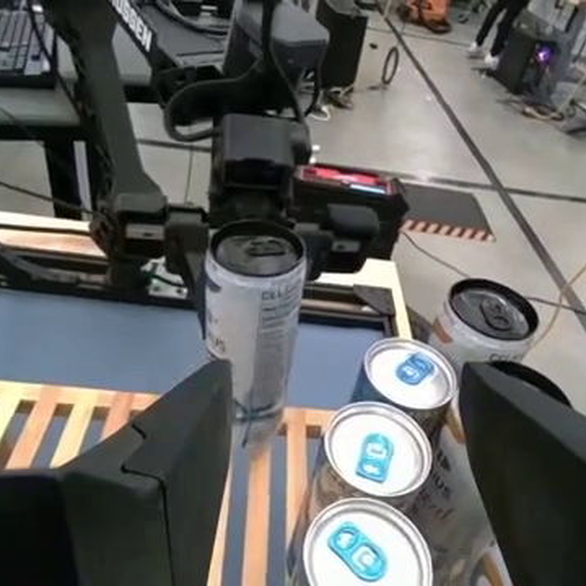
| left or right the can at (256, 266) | Left. |
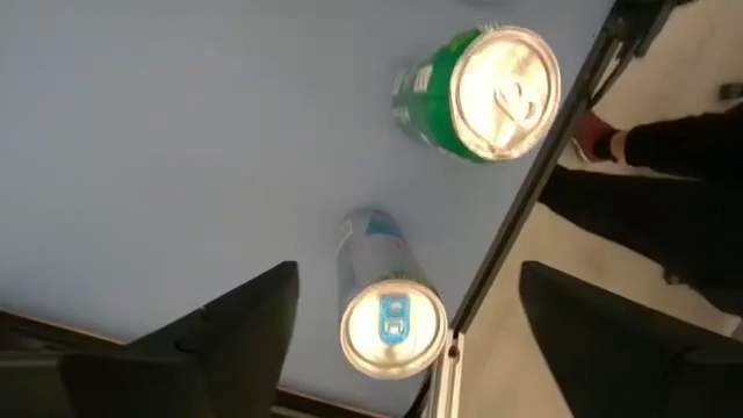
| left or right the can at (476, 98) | Right. |
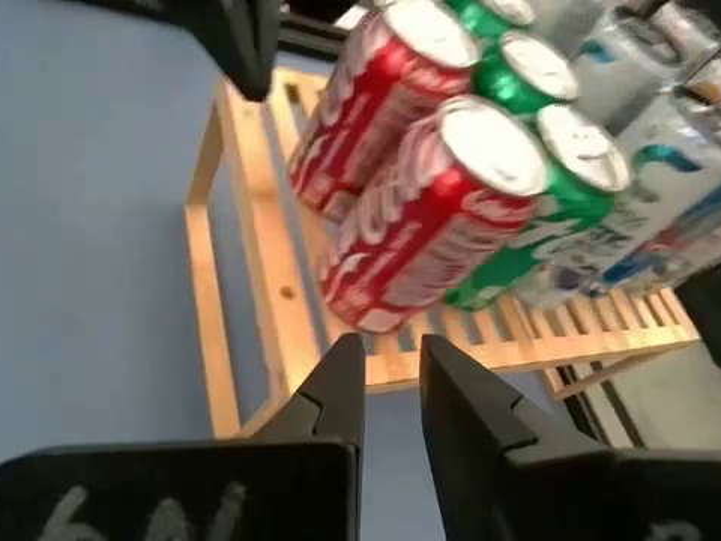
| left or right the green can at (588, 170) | Right. |
